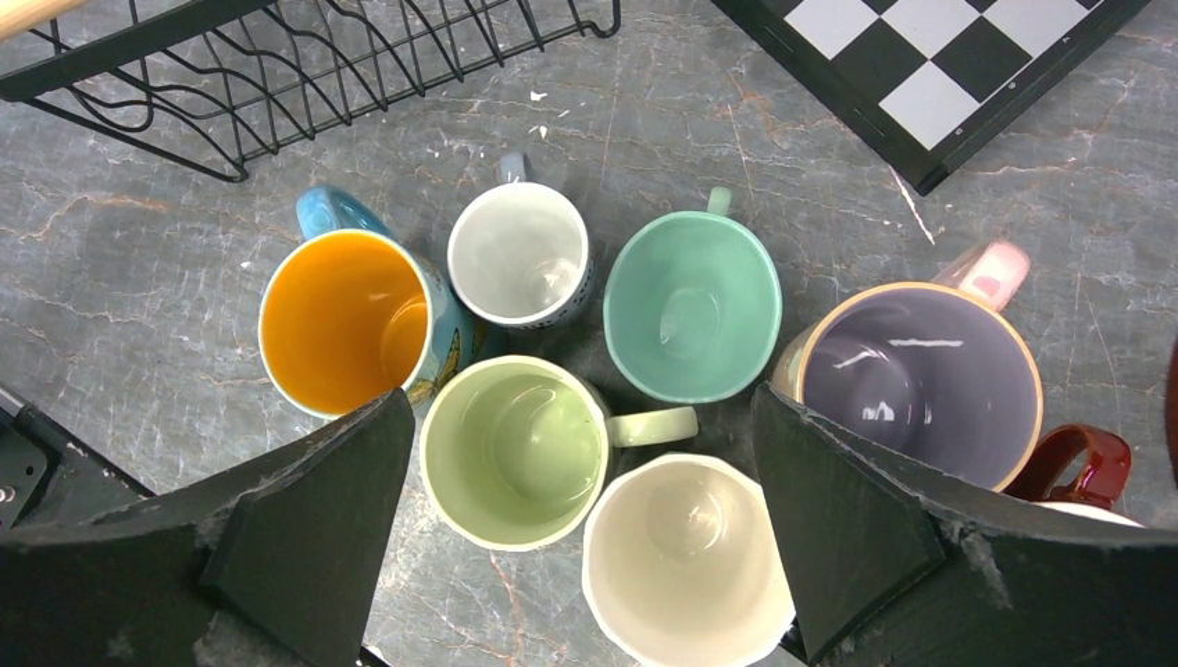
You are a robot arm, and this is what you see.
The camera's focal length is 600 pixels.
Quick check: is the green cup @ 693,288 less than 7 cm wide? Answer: No
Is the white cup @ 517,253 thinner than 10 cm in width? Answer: Yes
